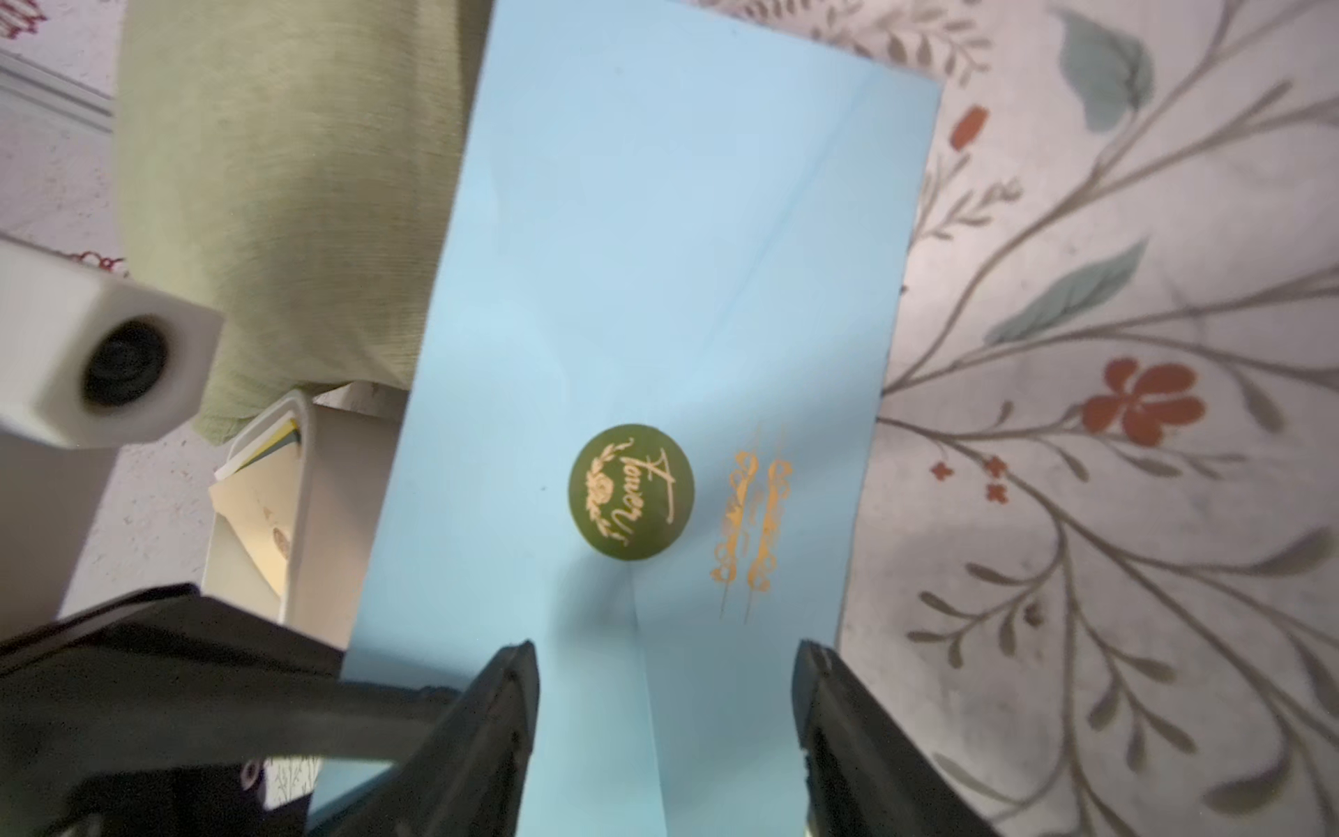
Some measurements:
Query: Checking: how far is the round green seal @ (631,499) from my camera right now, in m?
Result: 0.112 m
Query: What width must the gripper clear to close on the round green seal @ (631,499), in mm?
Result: 30 mm
